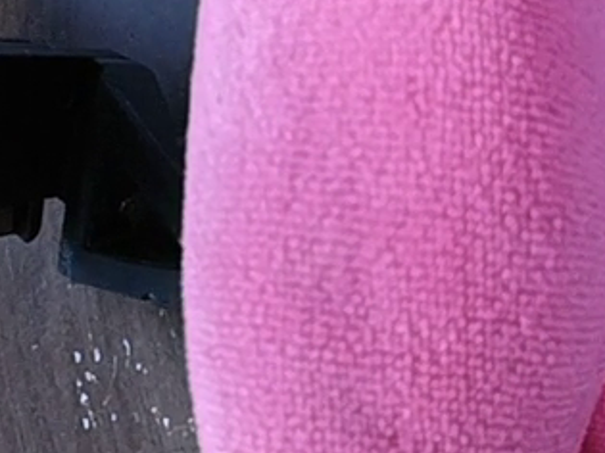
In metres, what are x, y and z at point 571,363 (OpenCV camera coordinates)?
(0.026, 0.014, 0.060)

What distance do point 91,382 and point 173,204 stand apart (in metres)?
0.086

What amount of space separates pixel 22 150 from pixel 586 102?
14.9 cm

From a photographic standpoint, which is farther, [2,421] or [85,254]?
[2,421]

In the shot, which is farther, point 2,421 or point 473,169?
point 2,421

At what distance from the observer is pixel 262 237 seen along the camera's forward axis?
65 mm

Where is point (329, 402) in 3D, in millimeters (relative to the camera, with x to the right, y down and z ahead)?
(2, 16, 60)

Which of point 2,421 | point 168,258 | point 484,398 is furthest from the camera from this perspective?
point 2,421

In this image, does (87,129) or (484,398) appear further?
(87,129)

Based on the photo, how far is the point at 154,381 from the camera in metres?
0.183

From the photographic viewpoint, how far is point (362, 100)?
0.202ft

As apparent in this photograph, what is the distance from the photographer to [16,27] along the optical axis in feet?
1.043

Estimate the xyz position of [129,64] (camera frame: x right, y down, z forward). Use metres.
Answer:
(-0.050, -0.045, 0.177)

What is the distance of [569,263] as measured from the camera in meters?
0.059

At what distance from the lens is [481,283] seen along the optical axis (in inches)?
2.27

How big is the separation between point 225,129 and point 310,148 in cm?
1.1

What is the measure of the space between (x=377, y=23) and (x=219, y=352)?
0.120ft

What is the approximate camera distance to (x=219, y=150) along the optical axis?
7.0cm

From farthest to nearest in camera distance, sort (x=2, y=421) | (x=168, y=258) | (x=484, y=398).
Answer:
(x=2, y=421)
(x=168, y=258)
(x=484, y=398)

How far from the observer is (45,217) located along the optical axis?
0.246m

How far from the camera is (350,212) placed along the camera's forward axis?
0.200 feet

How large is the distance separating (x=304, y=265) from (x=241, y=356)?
11mm
